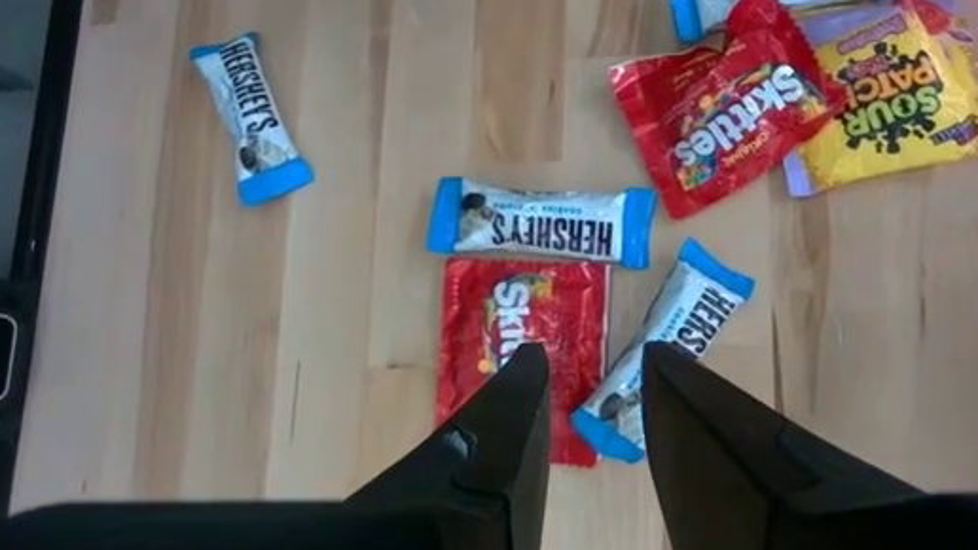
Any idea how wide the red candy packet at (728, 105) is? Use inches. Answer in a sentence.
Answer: That'd be about 3.0 inches.
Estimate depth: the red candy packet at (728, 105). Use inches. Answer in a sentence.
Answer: It's 9.6 inches away.
